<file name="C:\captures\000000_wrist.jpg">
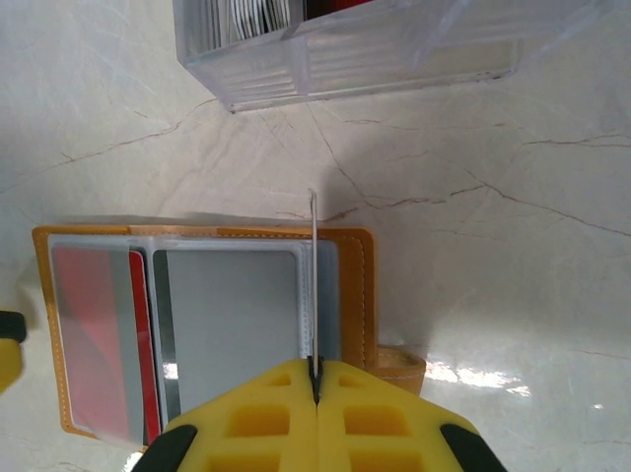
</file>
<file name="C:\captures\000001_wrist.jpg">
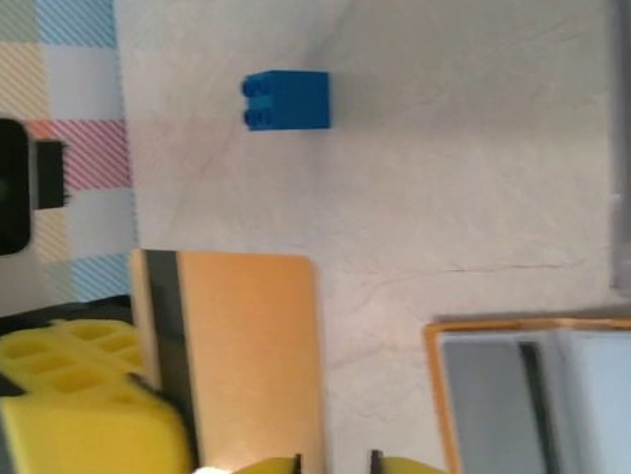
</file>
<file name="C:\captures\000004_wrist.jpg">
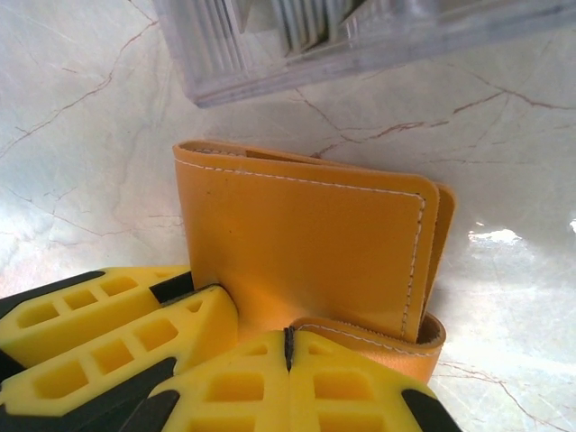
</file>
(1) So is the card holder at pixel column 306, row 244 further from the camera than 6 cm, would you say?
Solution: yes
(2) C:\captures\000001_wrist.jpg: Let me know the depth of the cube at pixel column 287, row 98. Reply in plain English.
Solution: Close to 31.0 cm.
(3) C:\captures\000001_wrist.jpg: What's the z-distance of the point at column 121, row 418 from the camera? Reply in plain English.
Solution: Roughly 11.5 cm from the viewpoint.
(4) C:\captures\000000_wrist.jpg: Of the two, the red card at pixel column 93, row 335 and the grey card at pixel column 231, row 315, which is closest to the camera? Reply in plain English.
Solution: The grey card is closer.
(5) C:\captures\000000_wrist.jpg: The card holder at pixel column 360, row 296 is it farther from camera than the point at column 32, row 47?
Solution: no
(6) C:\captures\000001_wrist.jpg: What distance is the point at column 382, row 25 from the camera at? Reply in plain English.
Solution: The point at column 382, row 25 sits about 28.2 cm away.
